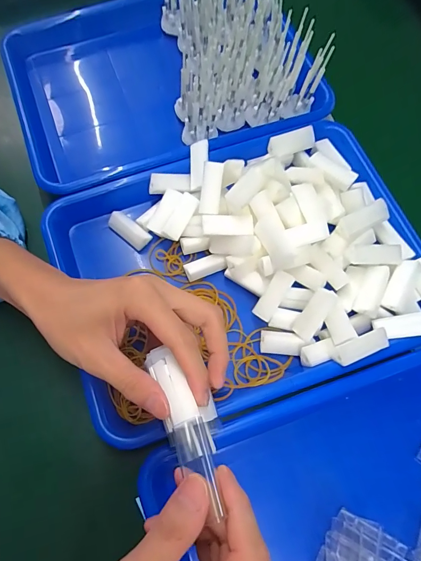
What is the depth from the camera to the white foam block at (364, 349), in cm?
29.5
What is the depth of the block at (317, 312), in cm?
31.0
